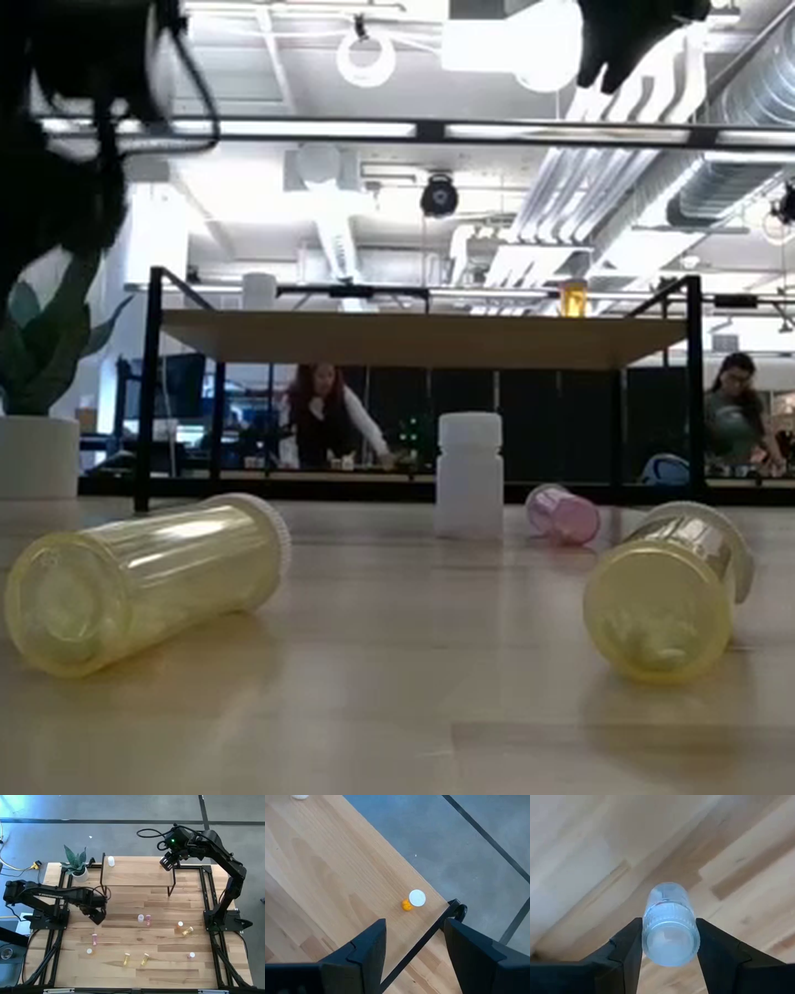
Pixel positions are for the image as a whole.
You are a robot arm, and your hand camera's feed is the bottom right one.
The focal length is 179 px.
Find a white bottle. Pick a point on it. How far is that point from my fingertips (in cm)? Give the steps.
Where the fingertips would meet: pixel (672, 926), depth ≈ 11.0 cm
White bottle: pixel (667, 919), depth ≈ 9.2 cm
Ahead = object depth - fingertip depth = 9.2 - 11.0 = -1.8 cm
Right of the fingertips ≈ -0.4 cm
Down from the fingertips ≈ -0.7 cm
Distance = sqrt(ahead^2 + right^2 + down^2) = sqrt((-1.8)^2 + (-0.4)^2 + (-0.7)^2) = 2.0 cm
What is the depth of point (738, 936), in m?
0.207
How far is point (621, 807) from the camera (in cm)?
16.0
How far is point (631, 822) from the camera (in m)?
0.164
